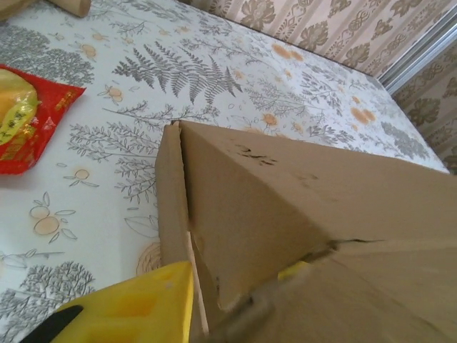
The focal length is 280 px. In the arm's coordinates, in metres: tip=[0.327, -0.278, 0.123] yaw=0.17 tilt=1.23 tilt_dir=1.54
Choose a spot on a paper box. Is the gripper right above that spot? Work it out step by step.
Paper box: at (224, 209)
Spot straight below the gripper: (151, 332)
Offset right in the image ≈ 0.001 m
Offset up in the image ≈ 0.033 m
Image right, in the arm's axes = (cos(yaw), sin(yaw)) = (cos(0.17), sin(0.17)) = (0.986, 0.169)
Image up, in the arm's axes = (-sin(yaw), cos(yaw)) = (-0.169, 0.986)
Move = offset right * image right + offset up * image up = 0.001 * (0.986, 0.169) + 0.033 * (-0.169, 0.986) = (-0.005, 0.033) m
New position = tip + move = (0.327, -0.278) + (-0.005, 0.033) = (0.322, -0.245) m
Distance to move = sqrt((-0.005)^2 + 0.033^2) = 0.033 m
Lined up (within 0.02 m)? 0.033 >= 0.02, so no
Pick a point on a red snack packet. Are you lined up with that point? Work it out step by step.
Red snack packet: at (21, 149)
Spot straight below the gripper: (151, 332)
Offset right in the image ≈ -0.104 m
Offset up in the image ≈ 0.089 m
Image right, in the arm's axes = (cos(yaw), sin(yaw)) = (cos(0.17), sin(0.17)) = (0.986, 0.169)
Image up, in the arm's axes = (-sin(yaw), cos(yaw)) = (-0.169, 0.986)
Move = offset right * image right + offset up * image up = -0.104 * (0.986, 0.169) + 0.089 * (-0.169, 0.986) = (-0.118, 0.070) m
New position = tip + move = (0.327, -0.278) + (-0.118, 0.070) = (0.209, -0.208) m
Distance to move = sqrt((-0.118)^2 + 0.070^2) = 0.137 m
Lined up (within 0.02 m)? 0.137 >= 0.02, so no
